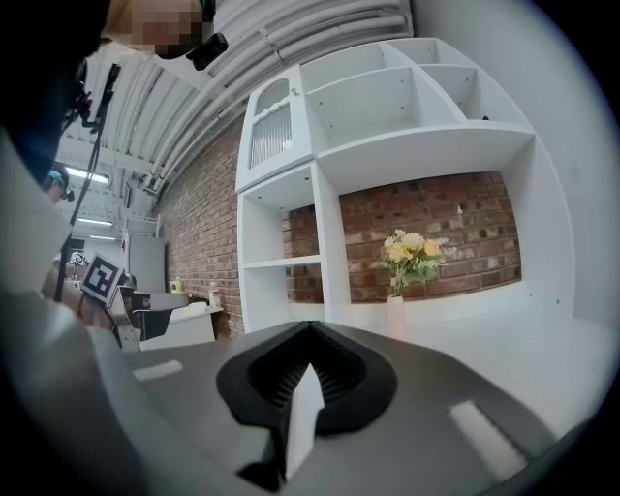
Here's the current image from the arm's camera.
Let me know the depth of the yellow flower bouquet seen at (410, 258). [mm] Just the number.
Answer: 318
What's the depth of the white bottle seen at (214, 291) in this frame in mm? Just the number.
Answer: 857
